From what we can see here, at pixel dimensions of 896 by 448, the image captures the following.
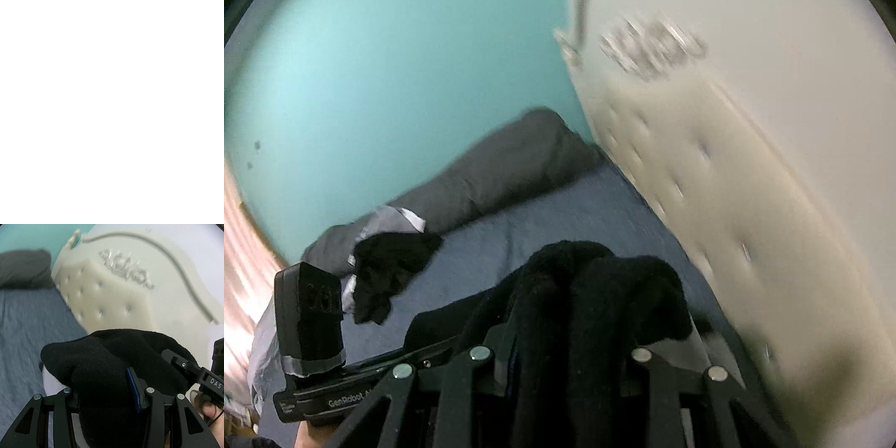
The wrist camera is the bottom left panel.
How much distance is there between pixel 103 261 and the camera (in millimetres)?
463

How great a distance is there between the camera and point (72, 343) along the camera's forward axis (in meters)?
0.132

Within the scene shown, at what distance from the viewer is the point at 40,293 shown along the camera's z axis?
0.547 metres

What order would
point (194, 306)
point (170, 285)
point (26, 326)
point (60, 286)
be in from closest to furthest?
point (194, 306) → point (170, 285) → point (26, 326) → point (60, 286)

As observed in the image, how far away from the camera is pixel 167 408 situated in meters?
0.062

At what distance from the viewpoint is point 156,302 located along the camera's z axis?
0.354m

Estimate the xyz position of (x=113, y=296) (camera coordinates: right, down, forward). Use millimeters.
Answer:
(8, -173, 442)

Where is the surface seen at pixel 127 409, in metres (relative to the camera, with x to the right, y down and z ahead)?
(0.014, 0.063, 0.075)

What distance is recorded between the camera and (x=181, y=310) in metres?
0.307

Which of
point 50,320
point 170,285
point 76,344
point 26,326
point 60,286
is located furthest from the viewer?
point 60,286

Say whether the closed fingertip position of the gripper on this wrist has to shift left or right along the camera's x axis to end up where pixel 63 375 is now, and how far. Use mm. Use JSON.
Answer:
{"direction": "left", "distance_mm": 48}

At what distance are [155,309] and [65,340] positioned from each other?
0.387 metres

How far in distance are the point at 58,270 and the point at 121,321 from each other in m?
0.768

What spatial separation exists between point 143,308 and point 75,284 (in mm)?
452

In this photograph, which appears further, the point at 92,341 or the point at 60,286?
the point at 60,286

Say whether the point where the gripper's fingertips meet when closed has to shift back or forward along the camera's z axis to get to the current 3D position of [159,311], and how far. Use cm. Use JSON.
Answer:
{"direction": "forward", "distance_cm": 22.4}

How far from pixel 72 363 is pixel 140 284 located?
0.392 meters

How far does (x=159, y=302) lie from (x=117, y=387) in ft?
1.160

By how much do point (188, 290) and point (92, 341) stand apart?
1.213 feet

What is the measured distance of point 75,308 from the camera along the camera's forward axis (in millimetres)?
589

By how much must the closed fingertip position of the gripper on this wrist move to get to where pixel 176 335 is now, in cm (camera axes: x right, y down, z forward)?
(23.3, -4.5, 19.9)

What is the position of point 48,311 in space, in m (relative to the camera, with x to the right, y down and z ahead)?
(-0.343, -0.139, 0.498)

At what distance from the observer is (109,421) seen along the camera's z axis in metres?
0.068

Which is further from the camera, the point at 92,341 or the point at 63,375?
the point at 92,341

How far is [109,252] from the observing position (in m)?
0.433

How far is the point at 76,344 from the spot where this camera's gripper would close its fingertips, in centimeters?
5.2

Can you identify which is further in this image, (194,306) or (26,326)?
(26,326)
